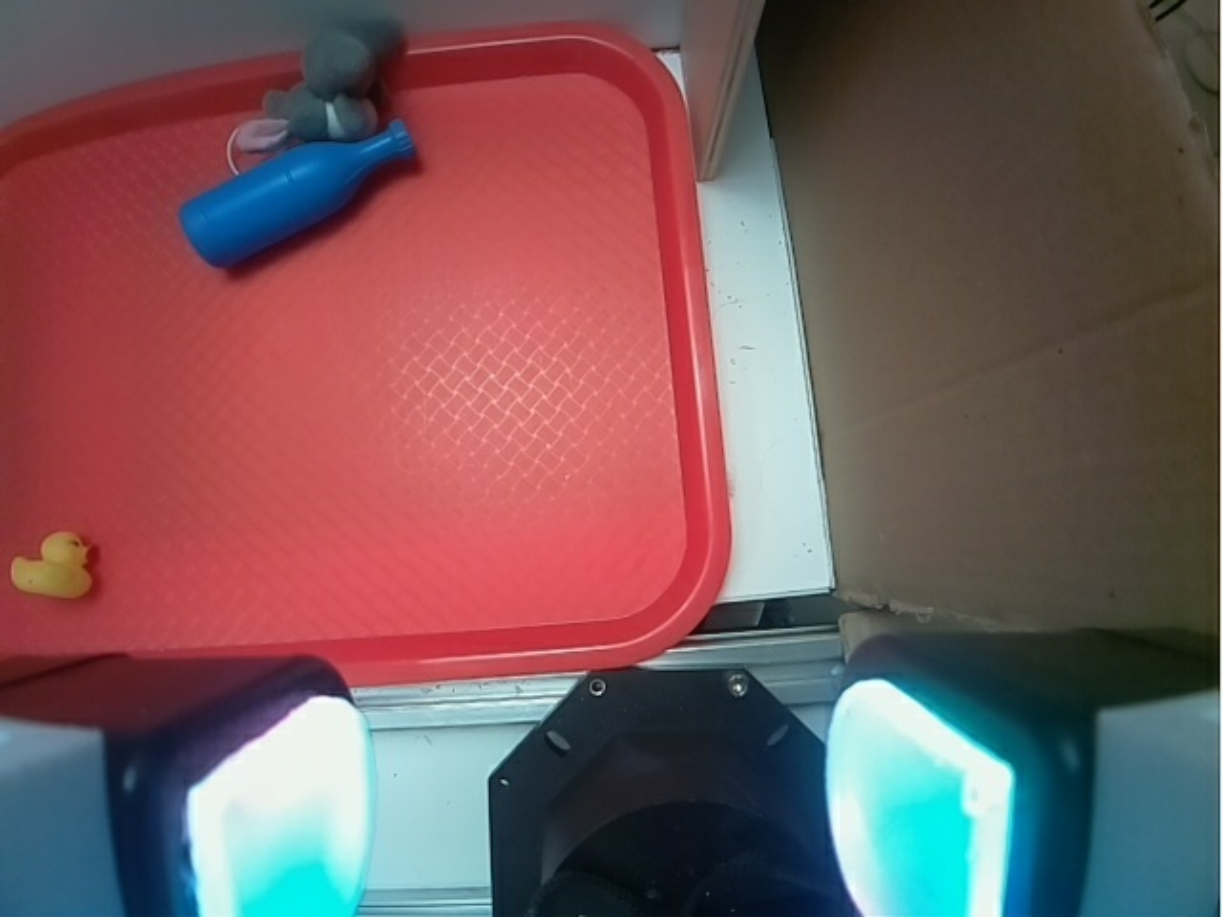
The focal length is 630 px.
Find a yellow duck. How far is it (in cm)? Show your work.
Pixel: (50, 564)
Edge pixels: (51, 535), (51, 597)
Apparent span = 597 - 535 = 62 px
True span ≈ 3.0 cm
Depth = focal length × true span / apparent span = 630 × 3.0 / 62 = 30.5 cm
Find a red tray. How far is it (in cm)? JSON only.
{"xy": [697, 478], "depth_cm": 29.7}
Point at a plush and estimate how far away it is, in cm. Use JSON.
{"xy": [337, 86], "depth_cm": 29.2}
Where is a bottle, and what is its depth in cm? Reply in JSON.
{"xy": [287, 193], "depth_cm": 29.4}
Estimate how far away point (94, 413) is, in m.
0.305
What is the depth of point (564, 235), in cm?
31.5
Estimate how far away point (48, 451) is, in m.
0.303
